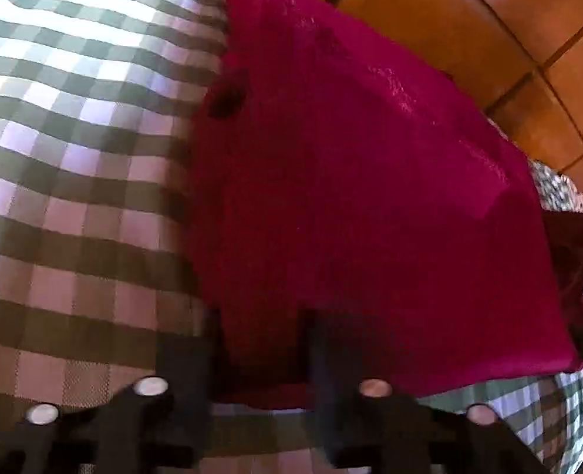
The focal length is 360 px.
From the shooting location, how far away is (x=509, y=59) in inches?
19.38

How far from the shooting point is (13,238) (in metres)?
0.10

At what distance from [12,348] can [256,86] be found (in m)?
0.14

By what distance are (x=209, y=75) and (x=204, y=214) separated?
0.10m

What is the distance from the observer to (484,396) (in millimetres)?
197

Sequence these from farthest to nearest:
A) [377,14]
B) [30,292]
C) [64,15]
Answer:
[377,14] > [64,15] > [30,292]

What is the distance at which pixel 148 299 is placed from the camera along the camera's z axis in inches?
4.53

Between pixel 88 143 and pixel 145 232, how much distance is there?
4.8 centimetres

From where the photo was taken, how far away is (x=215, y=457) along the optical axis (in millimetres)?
101

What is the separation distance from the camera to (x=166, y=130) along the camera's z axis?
156 millimetres

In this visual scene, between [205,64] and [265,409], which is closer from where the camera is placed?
[265,409]

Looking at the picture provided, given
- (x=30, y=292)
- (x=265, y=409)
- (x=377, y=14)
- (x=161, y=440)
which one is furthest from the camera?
(x=377, y=14)

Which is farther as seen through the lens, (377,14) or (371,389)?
(377,14)

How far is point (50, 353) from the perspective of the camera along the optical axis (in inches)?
3.47

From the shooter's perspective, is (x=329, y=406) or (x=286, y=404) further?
(x=286, y=404)

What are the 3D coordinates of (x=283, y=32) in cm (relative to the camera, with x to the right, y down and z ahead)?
(-0.2, -10.6, 16.8)

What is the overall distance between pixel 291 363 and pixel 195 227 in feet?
0.21

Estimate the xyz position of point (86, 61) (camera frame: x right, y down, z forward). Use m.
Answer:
(-0.103, -0.090, 0.148)

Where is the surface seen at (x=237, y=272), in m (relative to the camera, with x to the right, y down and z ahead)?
(-0.017, 0.012, 0.115)

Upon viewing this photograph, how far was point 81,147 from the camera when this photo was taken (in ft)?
0.42

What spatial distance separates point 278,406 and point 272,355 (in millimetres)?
22

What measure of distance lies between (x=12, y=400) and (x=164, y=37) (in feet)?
0.66

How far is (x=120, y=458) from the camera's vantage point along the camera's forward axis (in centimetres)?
5.4
